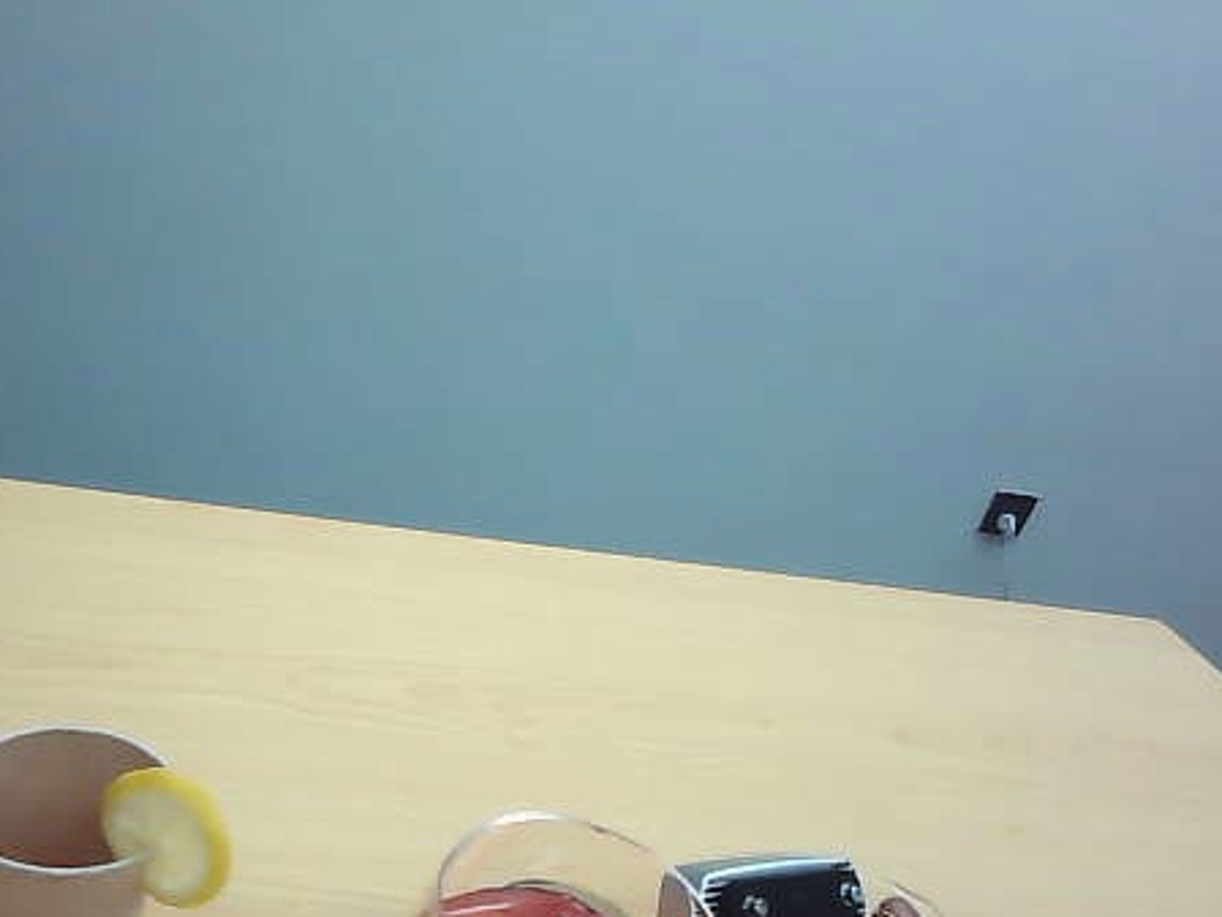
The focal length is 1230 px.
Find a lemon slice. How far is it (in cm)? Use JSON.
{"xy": [159, 814], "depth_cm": 39.5}
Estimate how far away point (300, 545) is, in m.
0.791
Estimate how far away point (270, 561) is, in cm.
76.5
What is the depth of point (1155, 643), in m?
0.956
